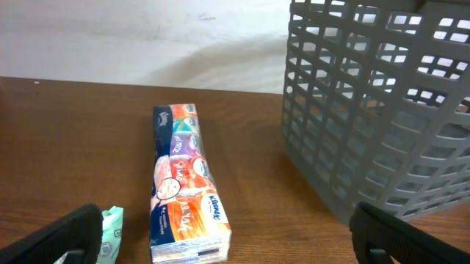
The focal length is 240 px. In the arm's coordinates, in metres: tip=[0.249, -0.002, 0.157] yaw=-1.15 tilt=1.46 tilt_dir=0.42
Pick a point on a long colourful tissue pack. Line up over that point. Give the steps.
Long colourful tissue pack: pixel (189, 227)
Spot straight below the gripper: below the picture
Gap right in the picture ~ -0.032 m
Gap up in the picture ~ 0.077 m
Picture right, in the arm's axes = (cos(yaw), sin(yaw)) = (cos(-1.15), sin(-1.15)) = (0.408, -0.913)
Picture up, in the arm's axes = (-sin(yaw), cos(yaw)) = (0.913, 0.408)
Move = gap right * picture right + gap up * picture up = -0.032 * (0.408, -0.913) + 0.077 * (0.913, 0.408) = (0.057, 0.061) m
Target = tip + move = (0.249, -0.002) + (0.057, 0.061) = (0.306, 0.059) m
Distance to move = sqrt(0.057**2 + 0.061**2) = 0.083 m
Lined up already (within 0.02 m)? 0.083 >= 0.02, so no
